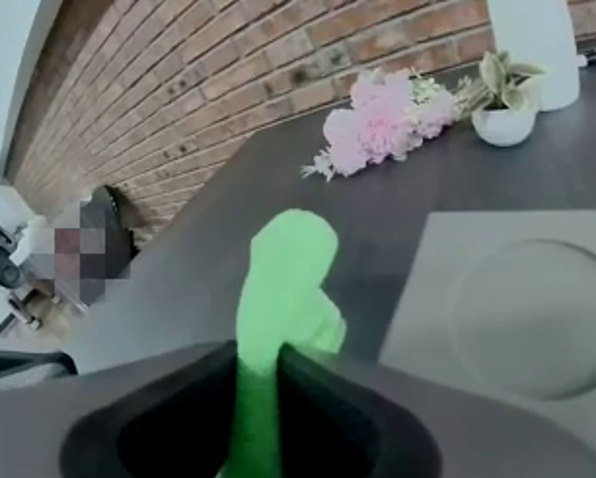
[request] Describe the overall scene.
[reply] A wide-angle view looks across a dark tabletop set against a brick wall, with a gripper at the bottom of the frame. Decorations and a white object sit toward the back, and a flat grey square with a round outline is on the right. On the left, part of the room beyond the table is visible, with a pixelated patch over it.
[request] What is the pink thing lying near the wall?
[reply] It is a bunch of artificial-looking pink flowers.
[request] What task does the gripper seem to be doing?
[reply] It seems to be holding or reaching for a soft-looking bright green object over the dark table, though the exact goal isn't clear.
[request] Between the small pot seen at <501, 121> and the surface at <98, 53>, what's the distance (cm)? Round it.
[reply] It comes to 110 cm.
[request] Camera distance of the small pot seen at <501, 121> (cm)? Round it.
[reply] I'd estimate 24 cm.
